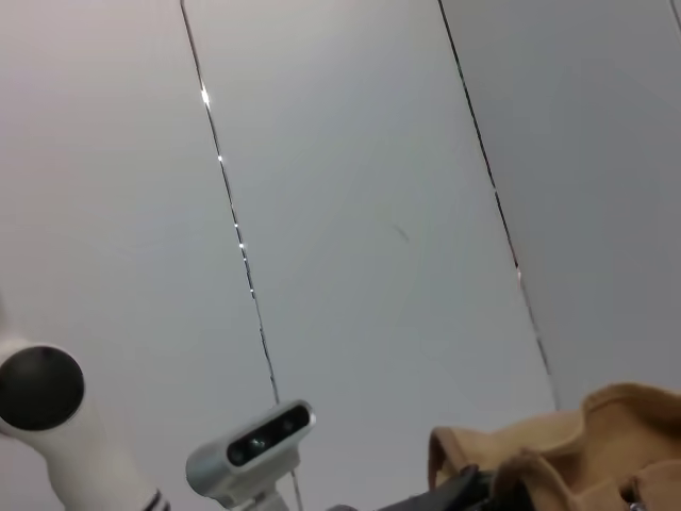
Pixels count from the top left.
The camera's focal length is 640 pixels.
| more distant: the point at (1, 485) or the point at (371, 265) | point at (371, 265) |
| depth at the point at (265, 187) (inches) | 35.7 |
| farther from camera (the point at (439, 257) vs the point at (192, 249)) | point at (439, 257) |
